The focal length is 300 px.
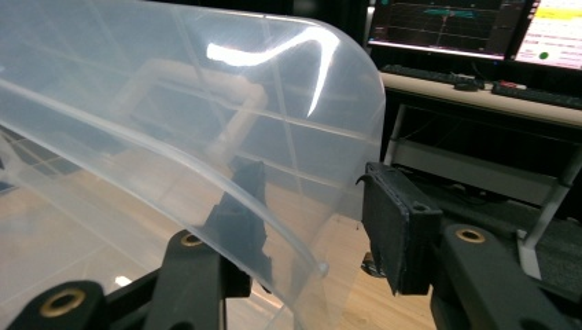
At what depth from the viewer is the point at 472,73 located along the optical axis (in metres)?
1.40

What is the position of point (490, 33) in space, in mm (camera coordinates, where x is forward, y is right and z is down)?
(1303, 886, -583)

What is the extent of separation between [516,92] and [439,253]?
1.42m

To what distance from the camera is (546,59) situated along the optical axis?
122.4 cm

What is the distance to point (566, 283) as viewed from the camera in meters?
1.30

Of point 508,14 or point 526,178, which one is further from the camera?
point 526,178

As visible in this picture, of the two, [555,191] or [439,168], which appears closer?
[555,191]

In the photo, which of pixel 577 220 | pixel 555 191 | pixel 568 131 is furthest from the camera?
pixel 577 220

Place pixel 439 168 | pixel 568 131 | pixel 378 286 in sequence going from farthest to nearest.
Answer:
pixel 439 168
pixel 568 131
pixel 378 286

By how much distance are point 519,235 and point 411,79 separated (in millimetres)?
1012

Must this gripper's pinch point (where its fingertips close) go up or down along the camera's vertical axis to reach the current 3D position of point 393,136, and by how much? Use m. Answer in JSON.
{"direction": "up", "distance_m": 0.166}

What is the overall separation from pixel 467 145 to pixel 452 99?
35.58 inches

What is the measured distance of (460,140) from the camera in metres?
1.77

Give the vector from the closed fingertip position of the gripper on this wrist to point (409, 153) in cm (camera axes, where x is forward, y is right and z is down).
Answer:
(153.1, 65.4, -7.8)

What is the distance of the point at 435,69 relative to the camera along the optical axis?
1468 millimetres

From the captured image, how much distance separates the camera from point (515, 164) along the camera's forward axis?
5.581ft

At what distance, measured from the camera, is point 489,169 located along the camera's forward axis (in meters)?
1.47

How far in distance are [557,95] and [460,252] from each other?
1.55 metres

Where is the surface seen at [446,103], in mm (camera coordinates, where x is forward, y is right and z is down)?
(1013, 537, -212)

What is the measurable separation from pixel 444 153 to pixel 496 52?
0.52m

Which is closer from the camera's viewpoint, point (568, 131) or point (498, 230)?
point (568, 131)

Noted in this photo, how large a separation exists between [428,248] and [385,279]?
35.9 centimetres

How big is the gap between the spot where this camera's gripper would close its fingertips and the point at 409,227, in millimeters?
45

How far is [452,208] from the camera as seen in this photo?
69.11 inches

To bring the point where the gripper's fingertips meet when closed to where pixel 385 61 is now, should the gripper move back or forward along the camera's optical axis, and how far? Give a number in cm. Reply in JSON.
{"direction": "forward", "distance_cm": 144.7}

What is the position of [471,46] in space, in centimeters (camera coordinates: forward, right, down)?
(135.8, 83.5, -55.0)

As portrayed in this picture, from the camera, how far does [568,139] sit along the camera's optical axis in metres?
0.89
